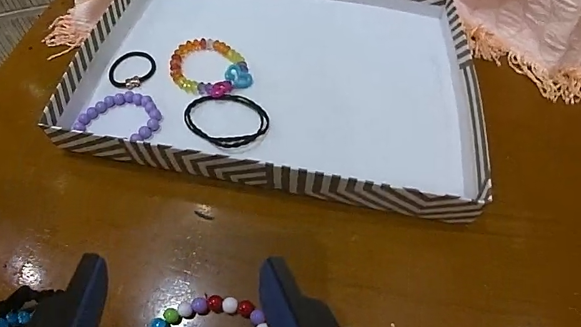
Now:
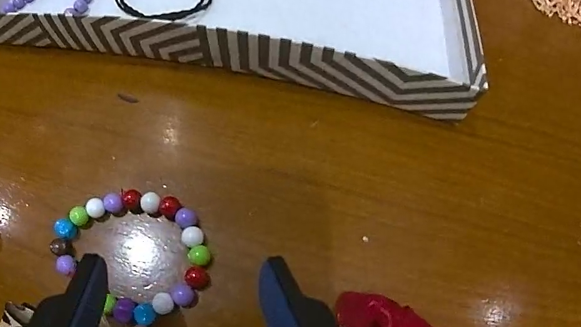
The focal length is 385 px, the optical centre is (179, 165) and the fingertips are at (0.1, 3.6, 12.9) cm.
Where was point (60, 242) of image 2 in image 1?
out of view
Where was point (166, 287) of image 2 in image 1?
out of view
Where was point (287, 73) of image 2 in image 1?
[334, 196]
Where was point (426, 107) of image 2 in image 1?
[443, 216]
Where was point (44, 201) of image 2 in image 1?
[138, 301]
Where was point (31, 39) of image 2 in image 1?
[112, 155]
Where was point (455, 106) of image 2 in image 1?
[467, 214]
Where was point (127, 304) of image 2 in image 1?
out of view
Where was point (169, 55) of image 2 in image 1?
[238, 180]
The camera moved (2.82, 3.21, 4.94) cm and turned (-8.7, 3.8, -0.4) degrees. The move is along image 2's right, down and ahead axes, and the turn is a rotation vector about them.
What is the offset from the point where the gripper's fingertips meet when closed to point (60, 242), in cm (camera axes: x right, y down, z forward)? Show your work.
Match in image 1: out of view, so can't triangulate
Depth by eye ≈ 17.6 cm
Right of the camera ≈ -5.7 cm
Down from the camera ≈ 3.7 cm
Offset = (right, down, depth) - fingertips = (-5.7, 3.7, 17.6) - (0.1, 3.6, 12.9) = (-5.8, 0.1, 4.7) cm
Between the fingers? no
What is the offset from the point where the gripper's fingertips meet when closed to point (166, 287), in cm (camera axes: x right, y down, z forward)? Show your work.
Match in image 1: out of view, so can't triangulate
Depth by eye ≈ 16.5 cm
Right of the camera ≈ -0.6 cm
Down from the camera ≈ 5.4 cm
Offset = (right, down, depth) - fingertips = (-0.6, 5.4, 16.5) - (0.1, 3.6, 12.9) = (-0.7, 1.8, 3.6) cm
Between the fingers? no
